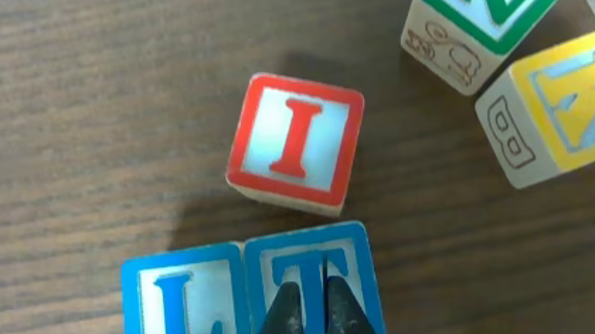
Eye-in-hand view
**Question:** Which direction, left or right, would a camera pan that heads toward the pale yellow-faced cube located at (568, 109)? Answer in JSON.
**Answer:** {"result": "right"}

**Question:** Tallying items from right to left across the image, does the pale yellow-faced cube located at (568, 109) get tallied before the red-lettered cube located at (301, 119)? Answer in JSON.
**Answer:** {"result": "yes"}

**Question:** To guide a person at the camera from the blue-printed wooden cube located at (187, 331) to the red-lettered cube located at (301, 119), do I say go right or left? Answer in JSON.
**Answer:** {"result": "right"}

**Question:** Which of the blue-printed wooden cube located at (187, 331) or the pale yellow-faced cube located at (568, 109) has the larger y coordinate if y increases upward in the image? Answer in JSON.
**Answer:** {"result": "the pale yellow-faced cube"}

**Question:** If the gripper ignored the item closer to the image's bottom edge, which of the pale yellow-faced cube located at (568, 109) or the blue-printed wooden cube located at (187, 331) would it pick? Answer in JSON.
**Answer:** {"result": "the pale yellow-faced cube"}

